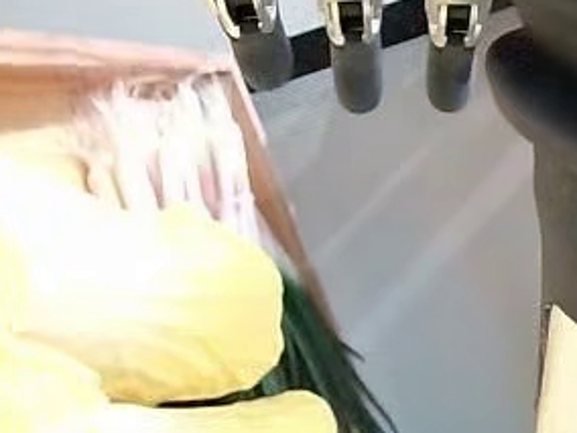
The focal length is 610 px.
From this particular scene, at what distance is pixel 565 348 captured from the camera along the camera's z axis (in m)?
0.082

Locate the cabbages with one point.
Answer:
(57, 356)

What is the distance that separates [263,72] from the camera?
18.0cm

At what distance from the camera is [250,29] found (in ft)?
0.552

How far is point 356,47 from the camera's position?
181mm

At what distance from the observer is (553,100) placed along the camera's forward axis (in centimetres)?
6.3

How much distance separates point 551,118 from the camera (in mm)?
63
